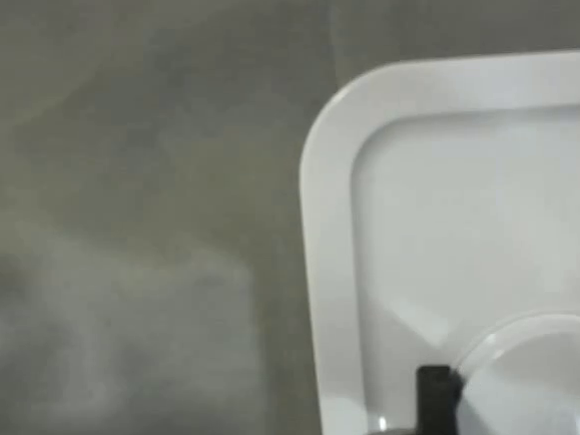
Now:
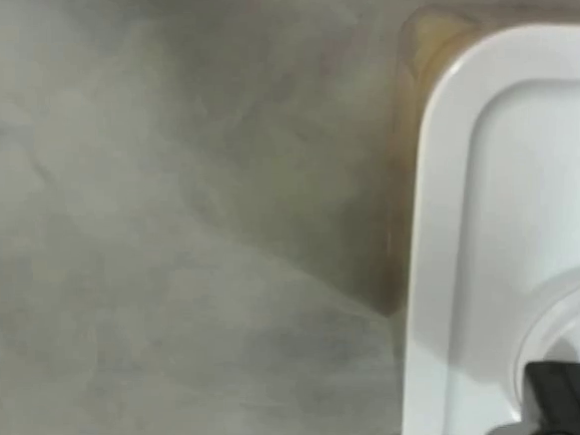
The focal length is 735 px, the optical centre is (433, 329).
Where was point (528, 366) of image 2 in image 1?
moved
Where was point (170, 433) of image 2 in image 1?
out of view
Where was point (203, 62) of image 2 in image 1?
out of view
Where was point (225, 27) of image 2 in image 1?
out of view
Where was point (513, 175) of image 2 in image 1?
moved
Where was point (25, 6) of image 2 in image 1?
out of view
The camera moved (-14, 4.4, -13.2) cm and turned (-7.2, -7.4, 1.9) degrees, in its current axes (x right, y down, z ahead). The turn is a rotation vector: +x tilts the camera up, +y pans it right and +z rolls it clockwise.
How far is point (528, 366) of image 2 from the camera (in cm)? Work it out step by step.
In image 1: it moved, so can't triangulate
Estimated depth ≈ 16.1 cm
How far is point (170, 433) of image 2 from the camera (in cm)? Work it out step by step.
In image 1: out of view, so can't triangulate
Estimated depth ≈ 37.4 cm
